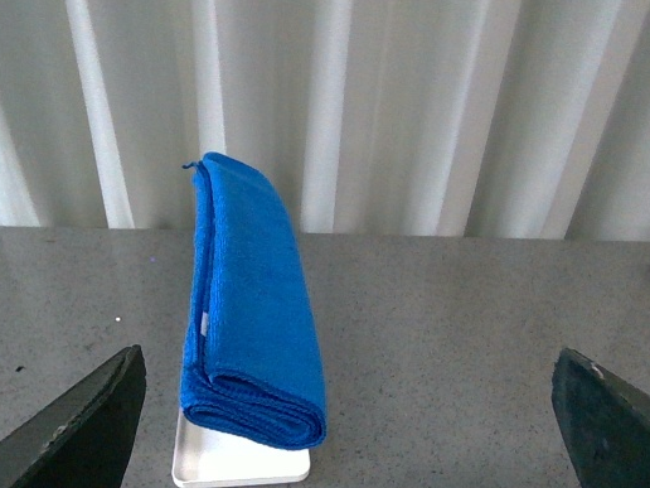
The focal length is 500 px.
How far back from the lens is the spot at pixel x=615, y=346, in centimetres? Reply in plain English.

Relative to the camera, the spot at pixel x=615, y=346 sits at a depth of 56.3 centimetres.

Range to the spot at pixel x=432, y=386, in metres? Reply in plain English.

The distance between the lens and the spot at pixel x=432, y=386 is 0.486 metres.

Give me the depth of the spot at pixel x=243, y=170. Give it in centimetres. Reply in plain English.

Relative to the camera, the spot at pixel x=243, y=170 sits at a depth of 54.6 centimetres.

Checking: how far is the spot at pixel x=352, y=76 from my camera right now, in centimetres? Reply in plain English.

The camera sees the spot at pixel x=352, y=76 at a depth of 62.1 centimetres.

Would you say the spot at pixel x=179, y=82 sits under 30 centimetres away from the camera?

No

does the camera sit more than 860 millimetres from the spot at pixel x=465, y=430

No

